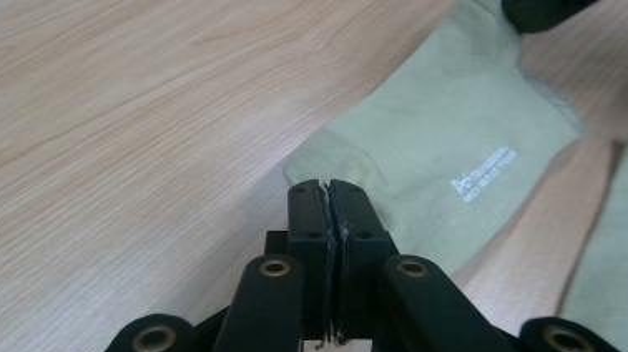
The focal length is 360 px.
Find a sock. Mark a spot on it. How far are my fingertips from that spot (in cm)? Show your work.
Where the fingertips would meet: pixel (319, 223), depth: about 11.4 cm
Sock: pixel (449, 140), depth: about 16.5 cm
Forward = object depth - fingertip depth = 16.5 - 11.4 = 5.1 cm
Right of the fingertips: about 6.4 cm
Down from the fingertips: about -3.5 cm
Straight-line distance = sqrt(forward^2 + right^2 + down^2) = sqrt(5.1^2 + 6.4^2 + (-3.5)^2) = 8.9 cm
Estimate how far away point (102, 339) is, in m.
0.120
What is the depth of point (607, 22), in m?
0.235
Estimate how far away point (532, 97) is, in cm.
18.1
